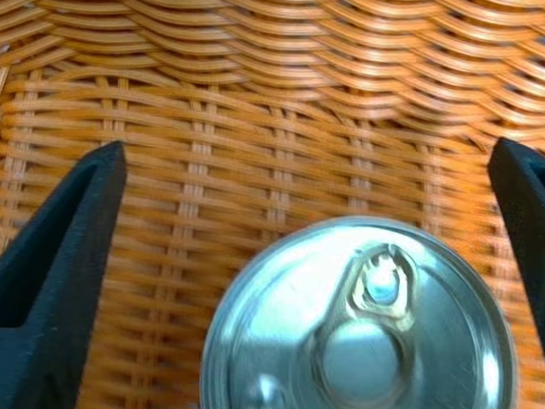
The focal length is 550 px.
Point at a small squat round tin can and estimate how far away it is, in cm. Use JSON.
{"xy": [360, 375], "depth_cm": 12.1}
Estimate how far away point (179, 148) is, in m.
0.158
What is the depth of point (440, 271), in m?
0.123
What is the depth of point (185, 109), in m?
0.157
